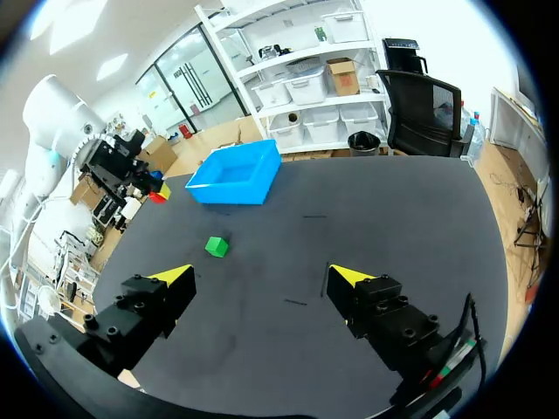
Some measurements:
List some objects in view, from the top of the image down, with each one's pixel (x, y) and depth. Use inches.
cardboard box: [342, 70]; 36.4 in
white plastic storage box: [309, 86]; 42.5 in
white plastic storage box: [272, 93]; 51.1 in
white metal shelf: [333, 99]; 44.6 in
white plastic storage box: [356, 117]; 51.9 in
white plastic storage box: [321, 123]; 52.8 in
white plastic storage box: [286, 133]; 60.3 in
black trash can: [361, 143]; 49.1 in
white metal shelf: [305, 147]; 61.9 in
cardboard box: [160, 155]; 116.3 in
blue plastic bin: [244, 174]; 20.8 in
green cube: [217, 246]; 13.4 in

